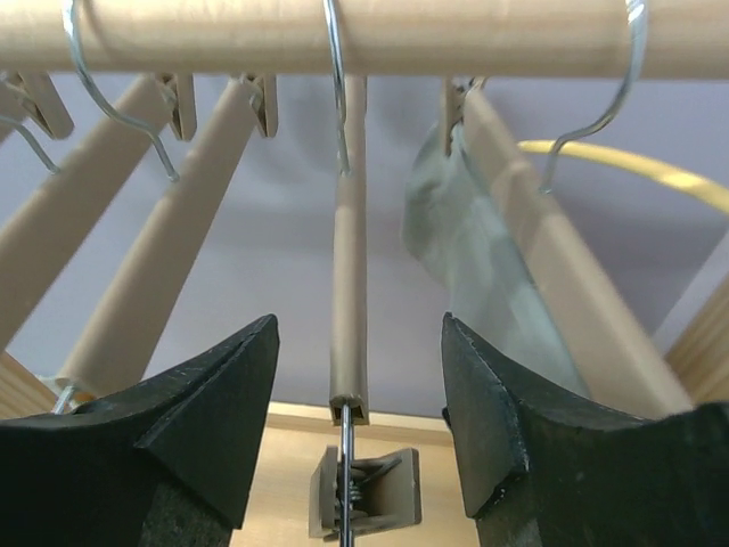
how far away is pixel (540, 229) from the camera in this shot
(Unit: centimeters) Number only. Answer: 16.4
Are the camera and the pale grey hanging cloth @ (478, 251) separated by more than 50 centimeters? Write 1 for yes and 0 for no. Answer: 0
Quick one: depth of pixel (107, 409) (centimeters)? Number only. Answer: 7.4
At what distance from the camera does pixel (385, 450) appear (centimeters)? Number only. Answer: 59.8
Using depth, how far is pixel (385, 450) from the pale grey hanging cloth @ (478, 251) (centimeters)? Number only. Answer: 46.0
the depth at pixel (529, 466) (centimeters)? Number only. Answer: 6.5
